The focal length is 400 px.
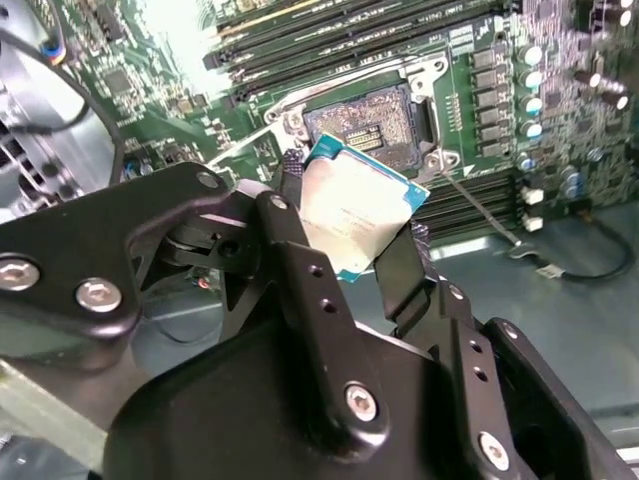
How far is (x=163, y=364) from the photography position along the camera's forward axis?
0.269 m

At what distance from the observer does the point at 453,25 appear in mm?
195

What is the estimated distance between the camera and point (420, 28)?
19.7 cm

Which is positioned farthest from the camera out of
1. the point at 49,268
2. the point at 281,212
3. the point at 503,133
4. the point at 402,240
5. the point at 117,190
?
the point at 503,133

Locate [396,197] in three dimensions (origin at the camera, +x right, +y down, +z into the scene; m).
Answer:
(0.028, -0.015, 0.143)

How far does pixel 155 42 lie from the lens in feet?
0.672

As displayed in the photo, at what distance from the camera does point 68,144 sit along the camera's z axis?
253mm

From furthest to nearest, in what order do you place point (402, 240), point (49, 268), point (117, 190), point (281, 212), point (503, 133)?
point (503, 133)
point (402, 240)
point (281, 212)
point (117, 190)
point (49, 268)

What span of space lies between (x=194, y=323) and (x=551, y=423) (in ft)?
0.830

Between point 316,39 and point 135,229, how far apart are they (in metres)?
0.161

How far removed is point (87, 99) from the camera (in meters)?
0.213

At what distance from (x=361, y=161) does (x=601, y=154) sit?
18.1 cm

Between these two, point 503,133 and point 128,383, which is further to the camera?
point 503,133

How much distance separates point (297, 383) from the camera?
0.222 feet

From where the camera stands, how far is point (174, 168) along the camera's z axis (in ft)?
0.323

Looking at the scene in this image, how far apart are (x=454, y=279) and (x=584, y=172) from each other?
0.335 feet

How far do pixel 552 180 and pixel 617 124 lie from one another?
0.043 metres

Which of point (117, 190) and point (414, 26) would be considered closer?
point (117, 190)

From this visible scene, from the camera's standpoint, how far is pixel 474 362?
8.6cm

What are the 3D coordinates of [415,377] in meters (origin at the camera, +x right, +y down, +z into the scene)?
(0.021, 0.029, 0.083)

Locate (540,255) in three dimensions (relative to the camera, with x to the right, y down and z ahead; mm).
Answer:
(137, 11, 242)

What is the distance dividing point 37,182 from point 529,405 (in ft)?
0.952

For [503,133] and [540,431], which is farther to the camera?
[503,133]
